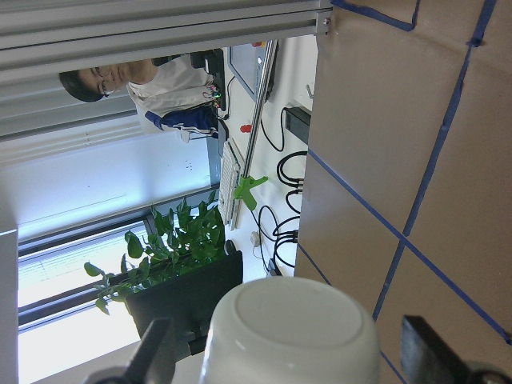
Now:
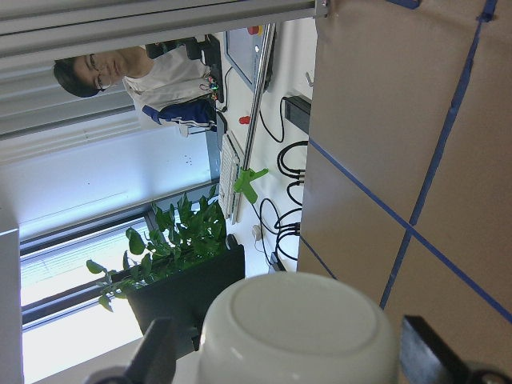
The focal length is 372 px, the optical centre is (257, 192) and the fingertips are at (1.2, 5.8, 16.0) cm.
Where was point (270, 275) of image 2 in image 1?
[268, 279]
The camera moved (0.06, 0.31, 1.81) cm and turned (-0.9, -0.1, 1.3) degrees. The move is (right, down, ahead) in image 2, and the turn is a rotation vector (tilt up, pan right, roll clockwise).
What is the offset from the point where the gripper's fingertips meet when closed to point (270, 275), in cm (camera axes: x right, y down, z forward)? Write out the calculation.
Same point in image 1: (268, 279)
Lens distortion: small
Corrected for the turn = (268, 279) rotated by (0.9, 0.1, -1.3) degrees = (271, 273)
Parallax in y = 273 - 275 = -2 px, too small to triangulate
Estimated depth ~ 14.0 cm
Right of the camera = (x - centre x) * depth / focal length = (270 - 257) * 14.0 / 372 = 0.5 cm
Down from the camera = (y - centre y) * depth / focal length = (275 - 192) * 14.0 / 372 = 3.1 cm
Offset = (right, down, depth) - fingertips = (0.5, 3.1, 14.0) - (1.2, 5.8, 16.0) = (-0.7, -2.7, -2.0) cm
Between the fingers? no
